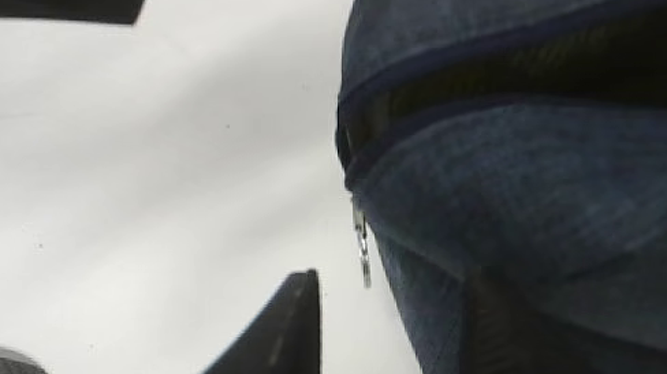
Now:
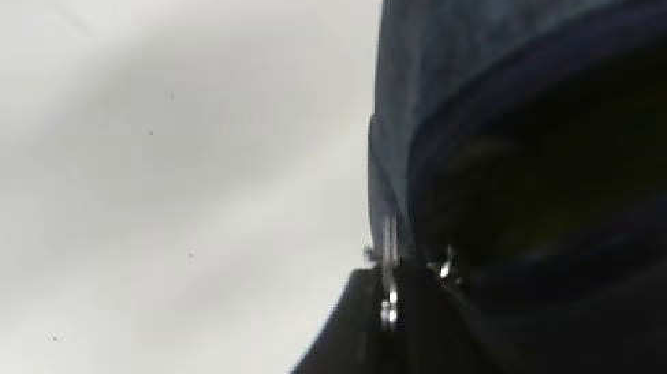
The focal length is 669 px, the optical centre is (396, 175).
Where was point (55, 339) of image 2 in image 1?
[155, 252]
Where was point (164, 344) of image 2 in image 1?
[223, 260]
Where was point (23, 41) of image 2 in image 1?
[146, 62]
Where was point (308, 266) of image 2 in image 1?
[321, 218]
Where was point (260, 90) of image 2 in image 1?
[301, 100]
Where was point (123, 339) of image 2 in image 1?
[198, 255]
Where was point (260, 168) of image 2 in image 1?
[296, 153]
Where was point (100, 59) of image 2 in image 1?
[196, 75]
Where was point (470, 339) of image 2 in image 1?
on the gripper
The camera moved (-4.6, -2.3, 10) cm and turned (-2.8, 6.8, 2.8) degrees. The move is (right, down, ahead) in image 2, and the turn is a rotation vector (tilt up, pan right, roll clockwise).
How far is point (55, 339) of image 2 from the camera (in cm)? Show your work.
Match in image 1: (155, 252)
Lens distortion: small
With the camera's turn undone = (155, 252) rotated by (2.8, -6.8, -2.8) degrees = (66, 236)
Shift in y = 236 - 339 = -103 px
Pixels from centre = 236 - 175 = 61 px
Depth = (focal length * move down - pixels from centre * move ahead) / shift = (669 * (-2.3) - 61 * 10) / (-103) = (-1538.7 - 610) / (-103) = -2148.7 / (-103) = 20.9 cm
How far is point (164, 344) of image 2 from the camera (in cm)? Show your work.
Match in image 1: (223, 260)
Lens distortion: small
With the camera's turn undone = (223, 260) rotated by (2.8, -6.8, -2.8) degrees = (140, 240)
Shift in y = 240 - 344 = -104 px
Pixels from centre = 240 - 175 = 65 px
Depth = (focal length * move down - pixels from centre * move ahead) / shift = (669 * (-2.3) - 65 * 10) / (-104) = (-1538.7 - 650) / (-104) = -2188.7 / (-104) = 21.0 cm
